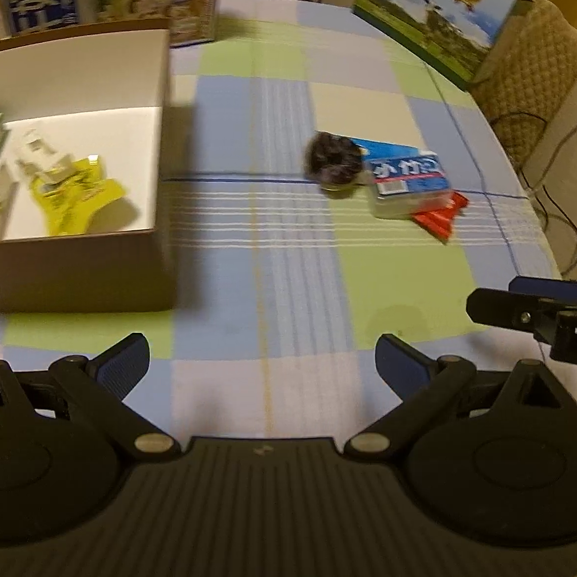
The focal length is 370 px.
<question>Passing an item from the spot of the dark scrunchie to the spot of the red packet located at <437, 221>, which image direction does it move: right or left?</question>
<answer>right</answer>
<question>If the red packet located at <437, 221> were pushed sideways toward the image's nearest edge, would it go right or left?</question>
<answer>right</answer>
